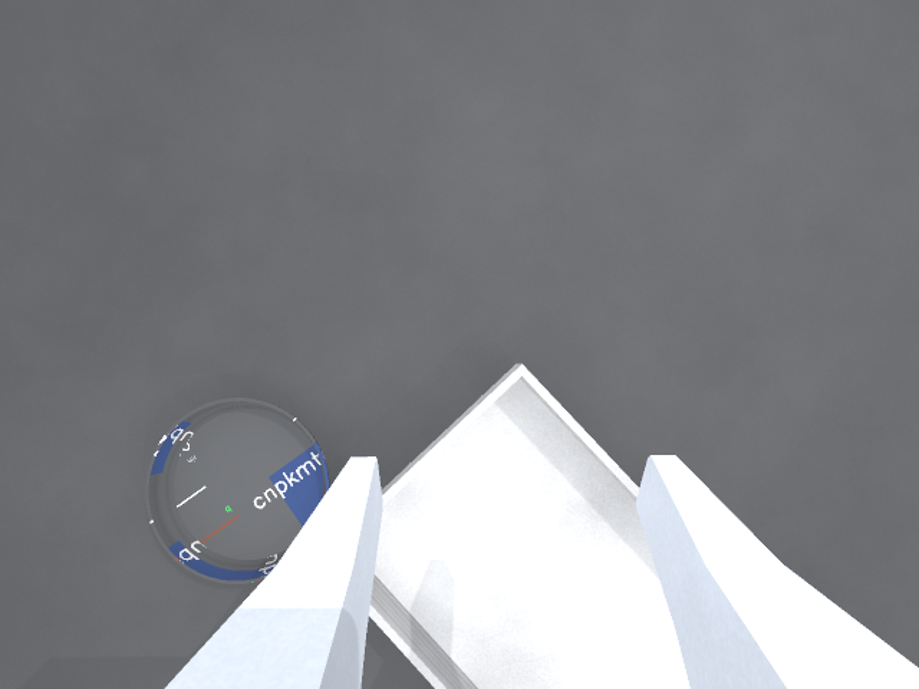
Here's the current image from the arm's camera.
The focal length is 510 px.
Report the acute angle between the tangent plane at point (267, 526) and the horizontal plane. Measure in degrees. 0 deg
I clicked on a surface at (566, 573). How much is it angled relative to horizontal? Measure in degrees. 0 deg
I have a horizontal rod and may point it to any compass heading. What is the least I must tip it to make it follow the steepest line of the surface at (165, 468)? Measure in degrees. 66 deg
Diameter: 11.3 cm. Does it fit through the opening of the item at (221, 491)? no
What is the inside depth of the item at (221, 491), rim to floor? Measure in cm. 1.0 cm
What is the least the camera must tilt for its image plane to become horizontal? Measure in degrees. 2 deg
